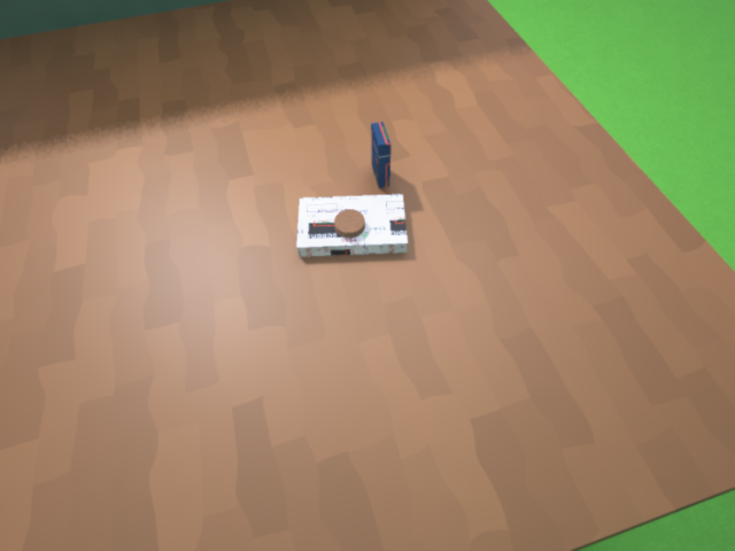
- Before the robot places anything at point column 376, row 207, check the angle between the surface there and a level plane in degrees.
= 0
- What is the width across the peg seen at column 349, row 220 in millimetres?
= 33
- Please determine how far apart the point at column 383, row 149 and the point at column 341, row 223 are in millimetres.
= 94
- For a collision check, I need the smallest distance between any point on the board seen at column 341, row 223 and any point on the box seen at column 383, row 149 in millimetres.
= 26
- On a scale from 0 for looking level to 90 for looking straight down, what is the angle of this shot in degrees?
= 57
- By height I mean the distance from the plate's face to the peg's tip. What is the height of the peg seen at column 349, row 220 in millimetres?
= 10
